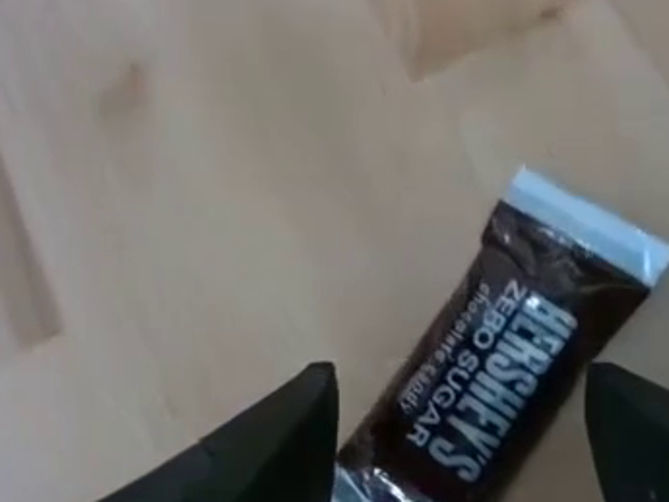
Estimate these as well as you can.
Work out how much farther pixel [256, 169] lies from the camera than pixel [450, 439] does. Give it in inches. 1.1 in.
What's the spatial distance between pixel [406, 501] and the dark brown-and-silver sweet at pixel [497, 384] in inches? Around 1.0 in.
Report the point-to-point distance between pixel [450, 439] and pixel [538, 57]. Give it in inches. Just about 3.0 in.
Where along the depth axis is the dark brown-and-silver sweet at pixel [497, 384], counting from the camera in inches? It's about 4.2 in away.
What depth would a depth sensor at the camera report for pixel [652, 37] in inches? I'd estimate 4.7 in.
